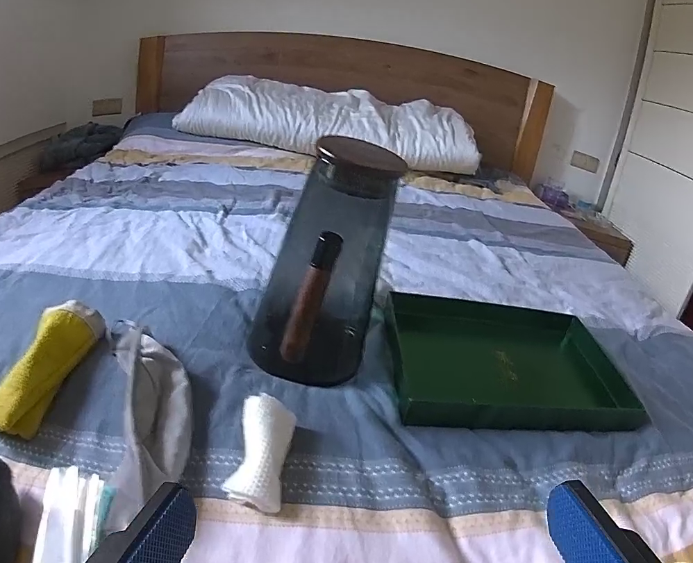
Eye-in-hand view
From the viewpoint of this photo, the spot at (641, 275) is 172 centimeters away.
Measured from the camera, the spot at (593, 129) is 199 centimeters away.
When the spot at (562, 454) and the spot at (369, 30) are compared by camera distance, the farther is the spot at (369, 30).
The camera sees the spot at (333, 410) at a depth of 43 centimeters.
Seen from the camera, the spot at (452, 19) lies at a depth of 176 centimeters.
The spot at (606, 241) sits 182 centimeters from the camera.
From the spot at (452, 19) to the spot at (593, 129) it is 94 centimeters.
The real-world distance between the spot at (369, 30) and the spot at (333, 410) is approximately 188 centimeters.
